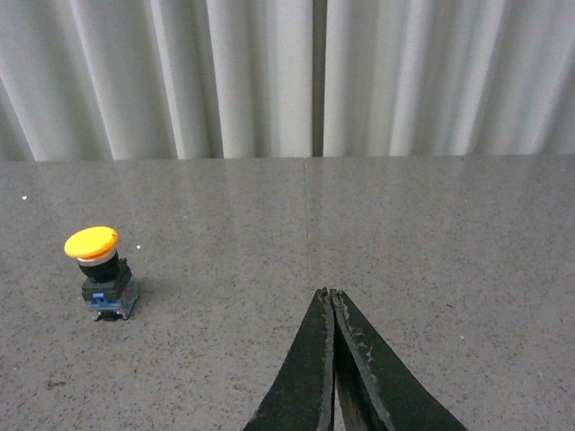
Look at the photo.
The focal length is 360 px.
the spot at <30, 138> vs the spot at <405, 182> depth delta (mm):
85
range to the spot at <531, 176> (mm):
547
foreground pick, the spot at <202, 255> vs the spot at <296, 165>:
spot at <202, 255>
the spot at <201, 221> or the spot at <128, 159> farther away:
spot at <128, 159>
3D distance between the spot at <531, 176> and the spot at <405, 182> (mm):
201
